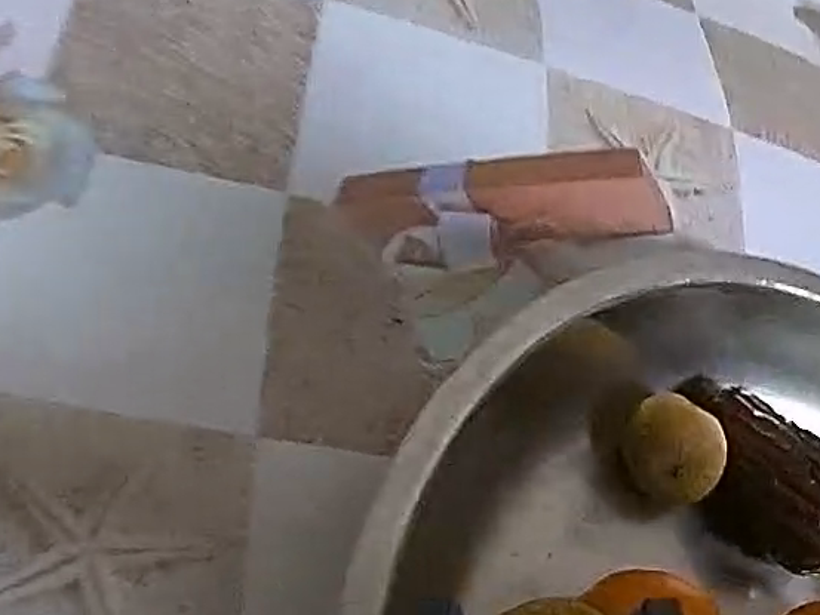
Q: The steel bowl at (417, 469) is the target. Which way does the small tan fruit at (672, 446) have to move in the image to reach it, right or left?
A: Left
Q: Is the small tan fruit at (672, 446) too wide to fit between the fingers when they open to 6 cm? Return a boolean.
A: False
